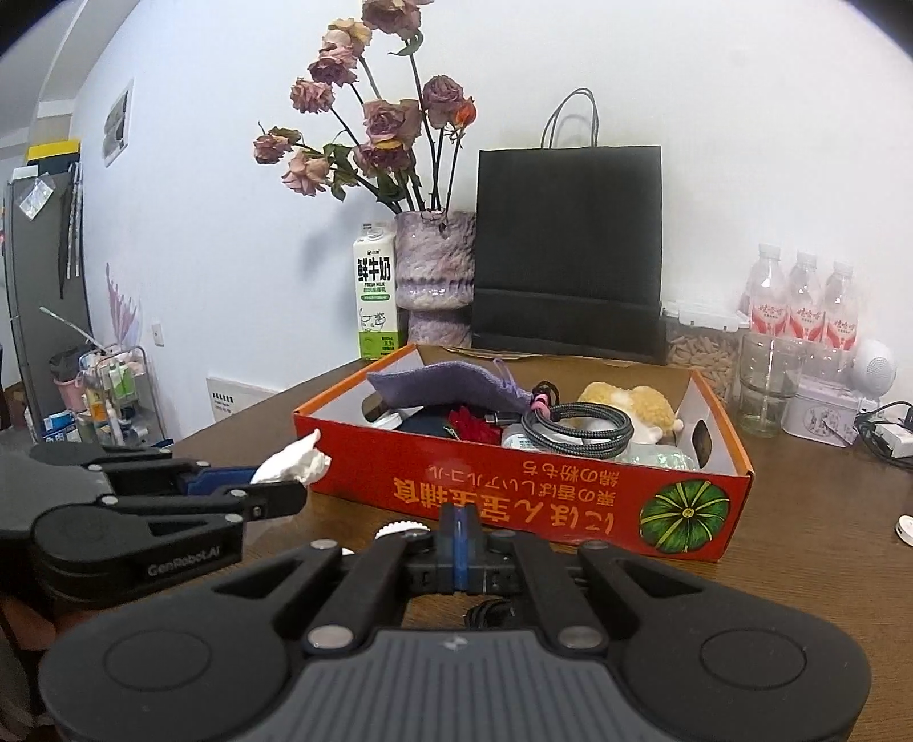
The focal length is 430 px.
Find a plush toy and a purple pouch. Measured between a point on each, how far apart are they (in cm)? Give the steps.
Plush toy: at (651, 413), depth ≈ 38.0 cm
Purple pouch: at (451, 382), depth ≈ 36.4 cm
Offset in the image plane ≈ 19.4 cm
Depth offset = 38.0 − 36.4 = 1.6 cm
Distance = √(offset in the image plane² + depth offset²) = √(19.4² + 1.6²) = 19.5 cm
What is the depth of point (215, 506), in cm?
15.5
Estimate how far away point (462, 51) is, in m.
0.54
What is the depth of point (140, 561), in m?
0.11
